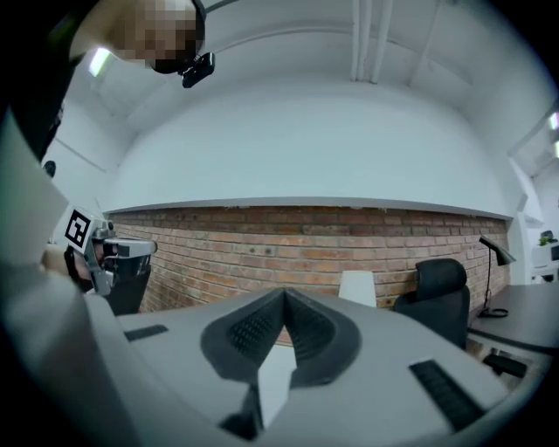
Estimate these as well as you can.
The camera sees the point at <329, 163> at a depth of 57.6 cm.
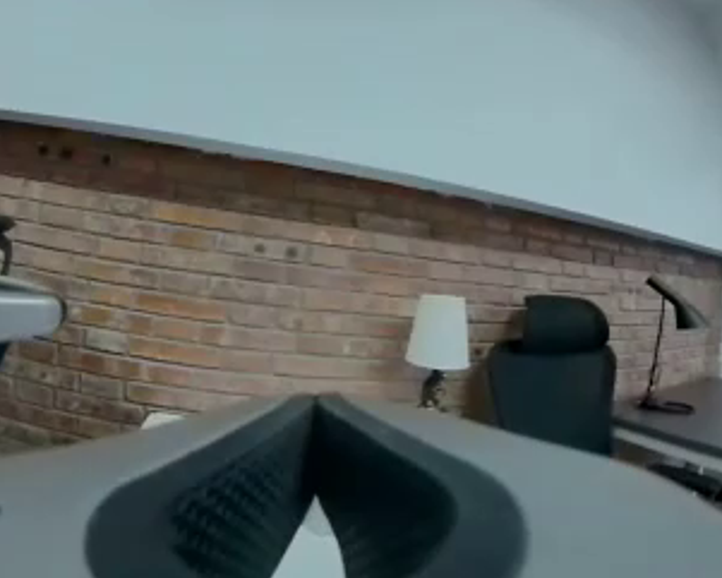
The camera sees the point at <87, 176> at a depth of 76.2 cm.
